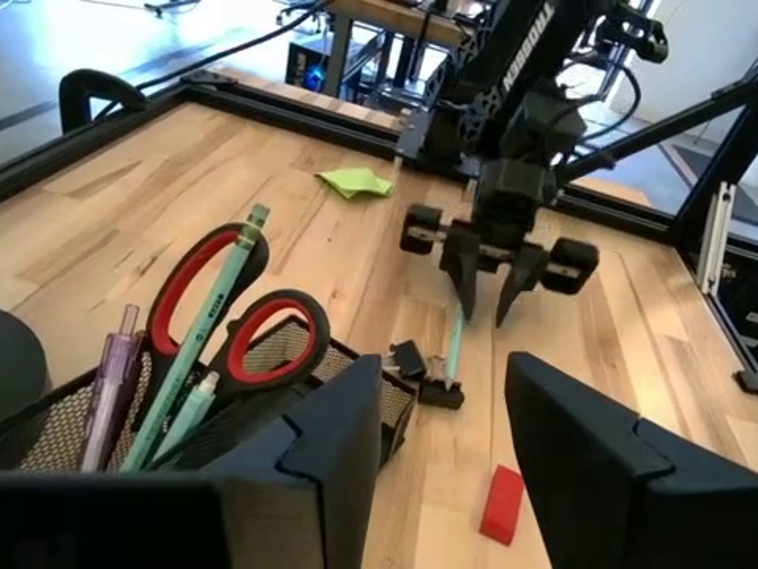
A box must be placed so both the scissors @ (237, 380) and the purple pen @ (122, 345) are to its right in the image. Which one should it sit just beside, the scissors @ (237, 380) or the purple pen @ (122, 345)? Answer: The purple pen
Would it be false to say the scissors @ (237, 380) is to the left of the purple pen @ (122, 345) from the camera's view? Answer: Yes
